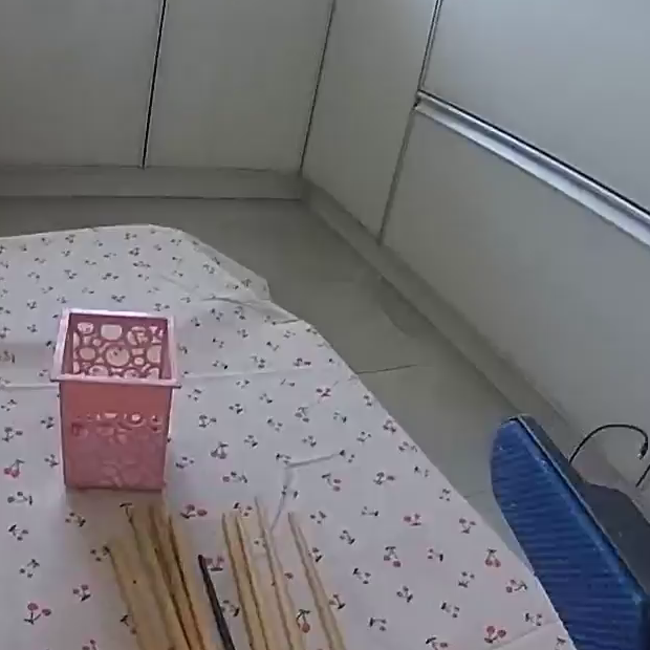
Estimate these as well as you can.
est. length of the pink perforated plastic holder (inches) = 5
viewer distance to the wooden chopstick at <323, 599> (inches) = 14
